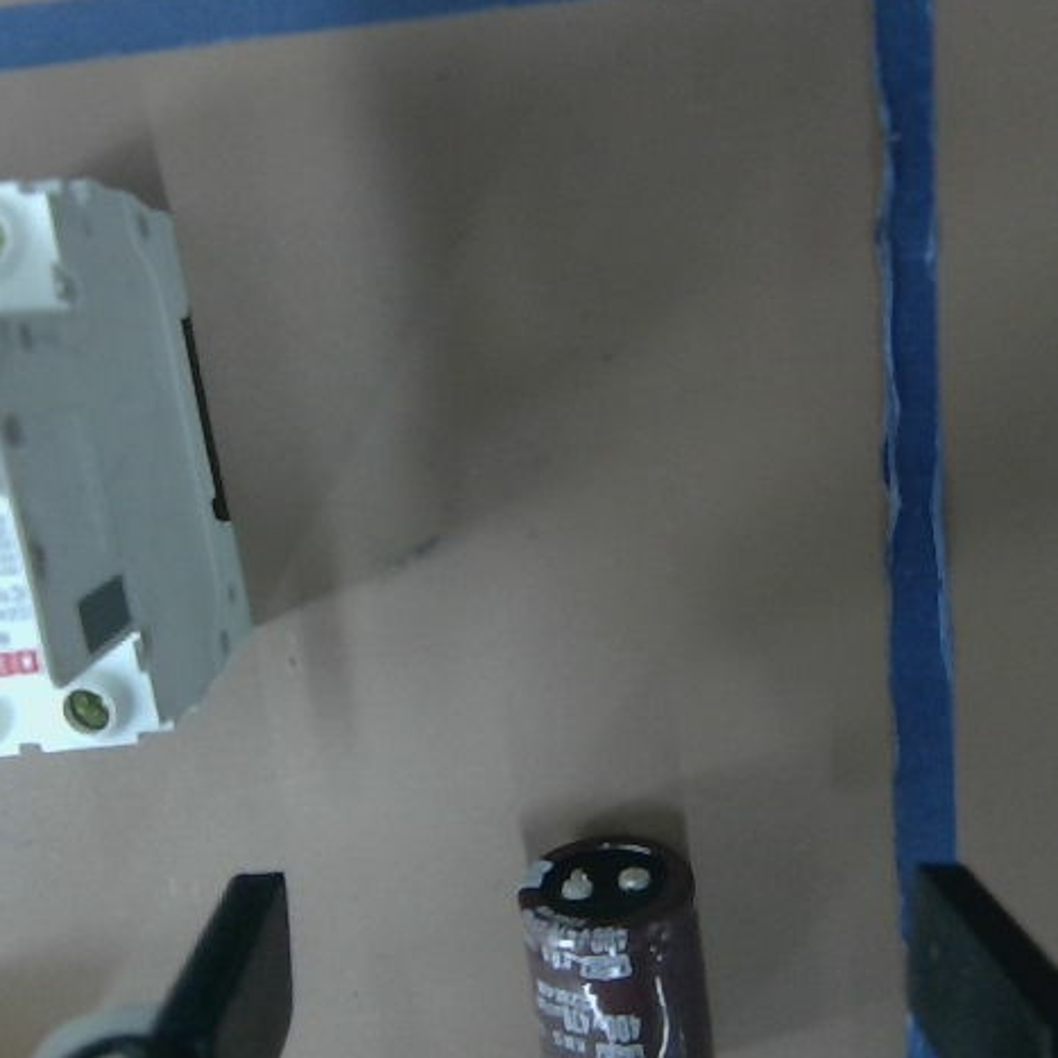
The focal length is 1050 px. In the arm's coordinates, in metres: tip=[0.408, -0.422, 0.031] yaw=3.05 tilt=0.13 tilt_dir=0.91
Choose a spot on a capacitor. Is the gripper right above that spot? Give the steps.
Capacitor: pixel (610, 923)
Where the gripper would land: (589, 799)
Gap right in the image ≈ 0.004 m
Gap up in the image ≈ -0.009 m
Image right, in the arm's axes = (cos(yaw), sin(yaw)) = (cos(3.05), sin(3.05)) = (-0.996, 0.091)
Image up, in the arm's axes = (-sin(yaw), cos(yaw)) = (-0.091, -0.996)
Move = gap right × image right + gap up × image up = 0.004 × (-0.996, 0.091) + (-0.009) × (-0.091, -0.996) = (-0.003, 0.009) m
Target = tip + move = (0.408, -0.422) + (-0.003, 0.009) = (0.405, -0.413) m
Distance to move = √((-0.003)² + 0.009²) = 0.009 m
Lined up (within 0.02 m)? 0.009 < 0.02, so yes
